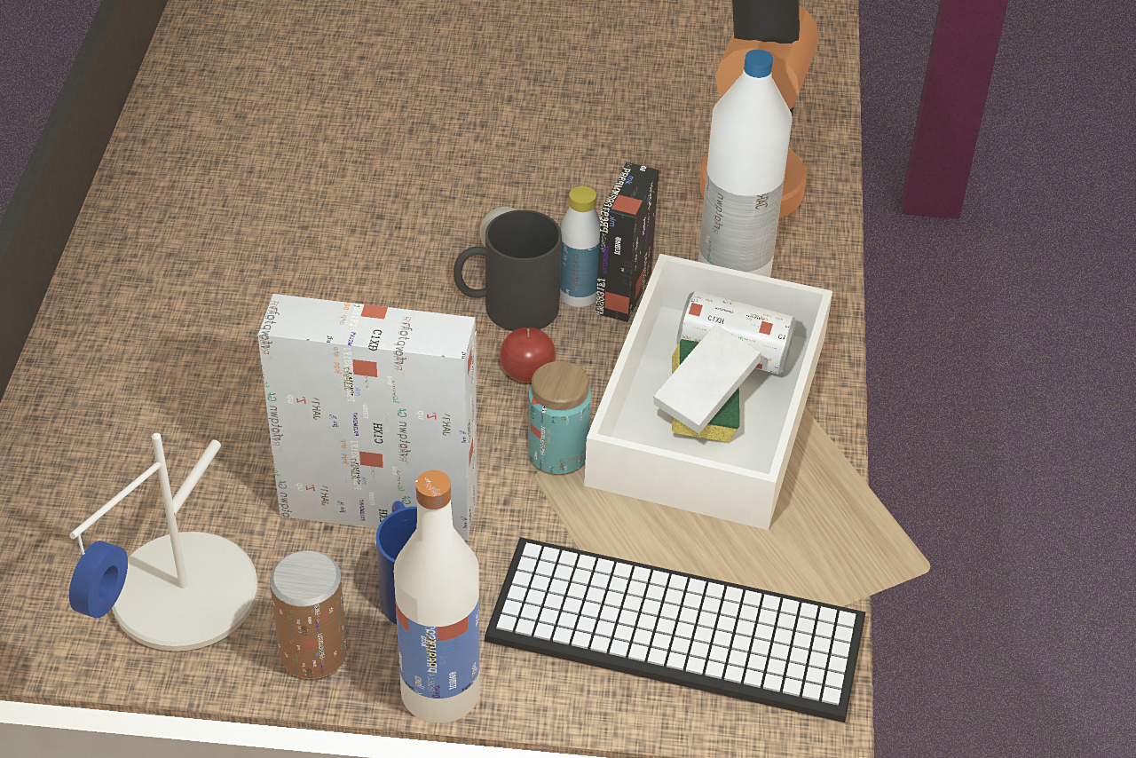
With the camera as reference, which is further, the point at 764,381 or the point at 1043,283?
the point at 1043,283

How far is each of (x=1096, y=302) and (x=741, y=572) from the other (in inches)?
73.03

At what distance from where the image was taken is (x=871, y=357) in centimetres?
349.1

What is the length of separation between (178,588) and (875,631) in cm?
144.3

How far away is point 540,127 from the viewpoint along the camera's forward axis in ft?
8.134

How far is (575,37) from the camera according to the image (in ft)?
8.590

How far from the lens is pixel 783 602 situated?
75.94 inches

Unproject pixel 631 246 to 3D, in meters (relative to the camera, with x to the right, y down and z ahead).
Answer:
(0.070, -0.147, 2.147)

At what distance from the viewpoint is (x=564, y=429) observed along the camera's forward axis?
2.006 metres

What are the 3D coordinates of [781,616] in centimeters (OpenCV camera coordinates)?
(21.1, 23.5, 191.6)

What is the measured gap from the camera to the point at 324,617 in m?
1.805

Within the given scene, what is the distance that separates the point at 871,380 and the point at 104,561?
2.003 metres

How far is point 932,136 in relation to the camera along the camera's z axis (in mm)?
3626

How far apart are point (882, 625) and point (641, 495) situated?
3.754ft

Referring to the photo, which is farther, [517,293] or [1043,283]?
[1043,283]

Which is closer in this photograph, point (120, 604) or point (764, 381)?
point (120, 604)

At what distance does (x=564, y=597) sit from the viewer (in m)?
1.929
